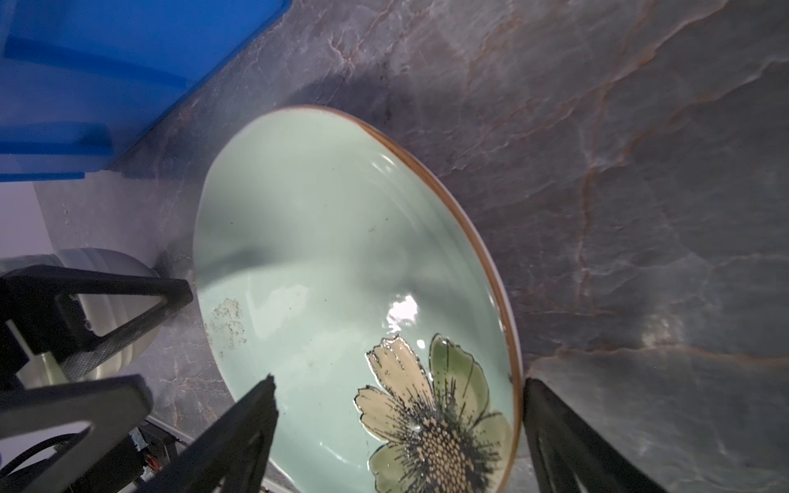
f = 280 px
(1) As pictured, is the painted flower to the left or the right of the gripper fingers?
Solution: right
(2) gripper close to the pale green floral plate at (351, 295): should it move right or left to back off?
Solution: right
(3) I need the gripper to get away from the painted flower. In the image, should it go down or up?
Solution: up
(4) To land on the painted flower, should the pale green floral plate at (351, 295) move up or down on screen?
Solution: down
